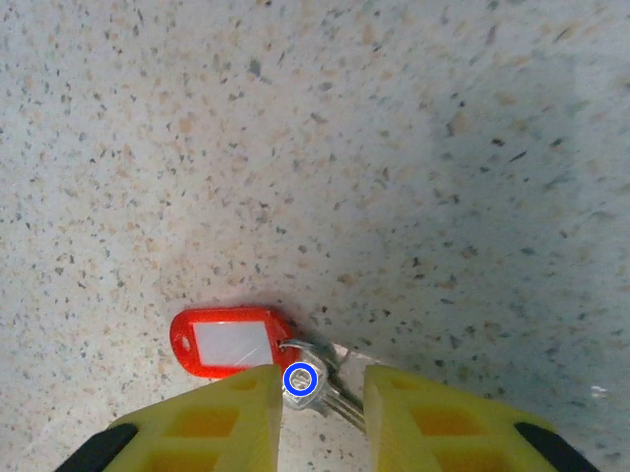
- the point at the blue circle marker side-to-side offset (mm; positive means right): -6
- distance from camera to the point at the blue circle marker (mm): 109
